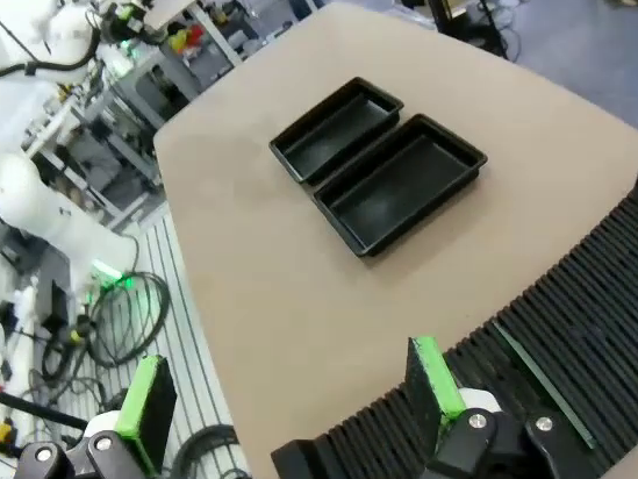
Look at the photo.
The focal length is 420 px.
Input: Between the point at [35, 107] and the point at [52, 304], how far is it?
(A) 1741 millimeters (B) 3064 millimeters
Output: (A) 1741 millimeters
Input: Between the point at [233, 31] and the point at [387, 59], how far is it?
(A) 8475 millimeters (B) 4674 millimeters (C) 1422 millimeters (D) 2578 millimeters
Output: (D) 2578 millimeters
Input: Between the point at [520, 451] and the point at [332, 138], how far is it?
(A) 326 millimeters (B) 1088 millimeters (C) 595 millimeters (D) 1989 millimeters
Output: (C) 595 millimeters
